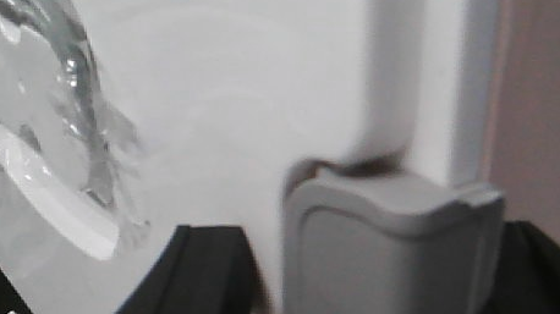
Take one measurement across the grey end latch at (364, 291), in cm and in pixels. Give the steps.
True span: about 3.3 cm
Endpoints: (283, 289), (486, 296)
Span in the image = sqrt((486 - 283)^2 + (296 - 289)^2) = 203 px
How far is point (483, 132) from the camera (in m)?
0.087
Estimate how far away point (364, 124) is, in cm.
8.5
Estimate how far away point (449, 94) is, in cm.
8.4
